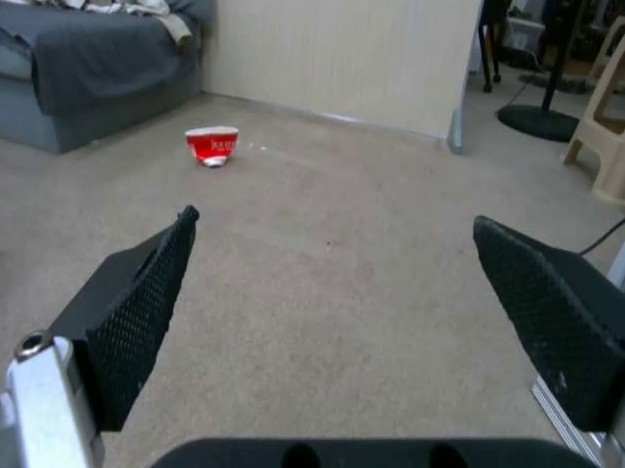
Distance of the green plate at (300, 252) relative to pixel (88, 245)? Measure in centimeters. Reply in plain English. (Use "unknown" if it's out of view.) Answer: unknown
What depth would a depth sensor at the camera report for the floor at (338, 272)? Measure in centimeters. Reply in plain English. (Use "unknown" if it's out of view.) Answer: That's 68.0 cm.
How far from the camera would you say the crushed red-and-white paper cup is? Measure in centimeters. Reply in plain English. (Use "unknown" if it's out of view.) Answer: 98.7 cm, roughly.
